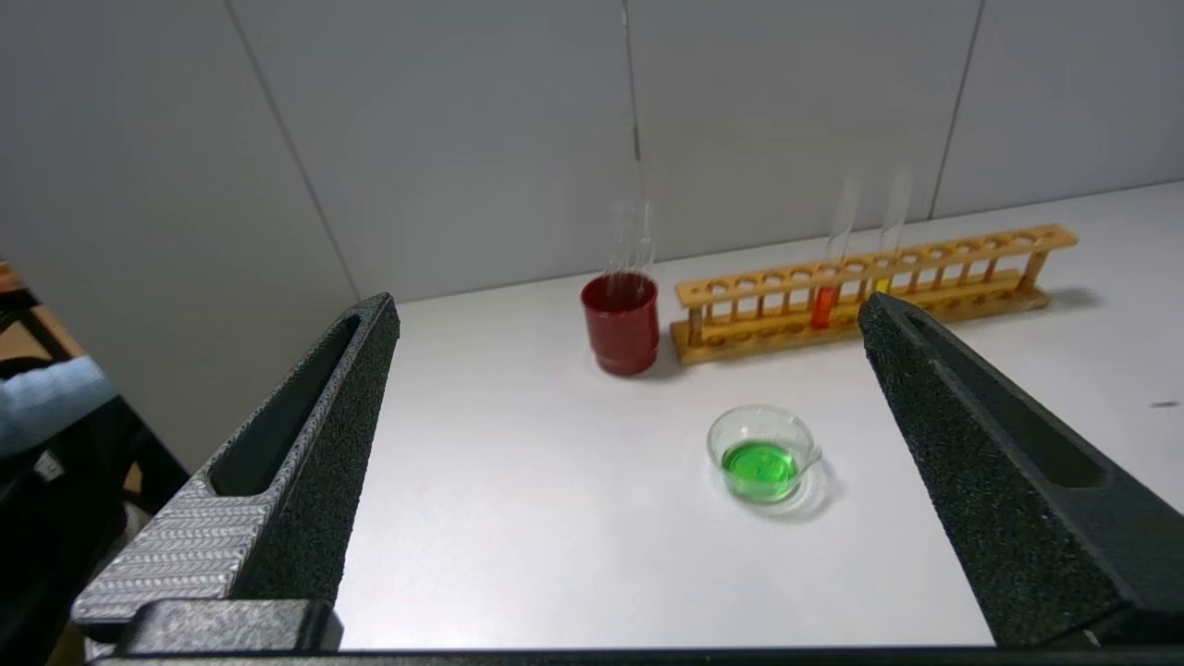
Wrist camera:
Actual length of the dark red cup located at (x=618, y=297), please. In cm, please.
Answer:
11.0 cm
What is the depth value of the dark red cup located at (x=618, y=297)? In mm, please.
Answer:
657 mm
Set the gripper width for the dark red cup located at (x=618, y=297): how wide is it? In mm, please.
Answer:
71 mm
